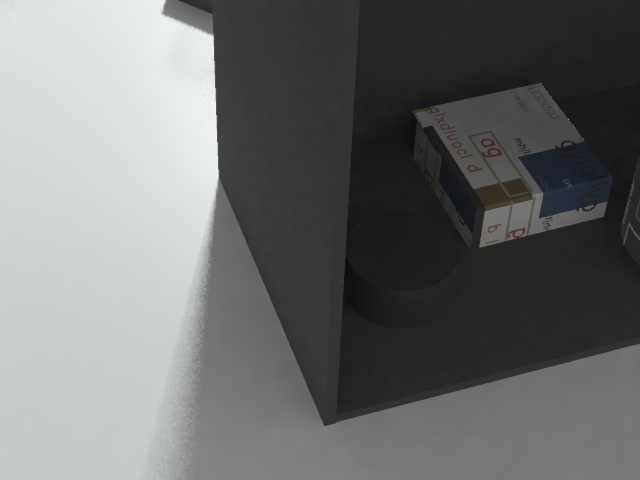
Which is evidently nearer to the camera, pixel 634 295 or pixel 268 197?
pixel 268 197

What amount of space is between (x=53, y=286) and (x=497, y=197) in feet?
0.70

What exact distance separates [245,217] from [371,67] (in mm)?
100

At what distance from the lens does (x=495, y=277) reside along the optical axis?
0.63 metres

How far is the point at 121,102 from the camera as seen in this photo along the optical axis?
723mm

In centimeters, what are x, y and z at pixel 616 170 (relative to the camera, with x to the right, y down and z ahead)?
(15.2, -3.6, 68.6)

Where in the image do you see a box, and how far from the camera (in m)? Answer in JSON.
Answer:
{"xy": [508, 165], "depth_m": 0.646}

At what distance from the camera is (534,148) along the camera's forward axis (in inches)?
25.79

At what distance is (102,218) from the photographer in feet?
2.16

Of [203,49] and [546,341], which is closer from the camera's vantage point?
[546,341]

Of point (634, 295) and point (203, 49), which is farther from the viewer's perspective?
point (203, 49)

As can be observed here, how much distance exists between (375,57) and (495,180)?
3.42 inches

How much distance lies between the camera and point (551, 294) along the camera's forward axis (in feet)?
2.05

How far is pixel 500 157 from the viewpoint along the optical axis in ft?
2.13

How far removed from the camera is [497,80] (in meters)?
0.70

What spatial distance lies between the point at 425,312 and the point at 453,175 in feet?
0.25

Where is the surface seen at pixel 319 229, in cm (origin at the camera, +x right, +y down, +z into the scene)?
(0.0, -0.4, 50.9)

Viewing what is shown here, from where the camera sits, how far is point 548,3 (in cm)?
67.5
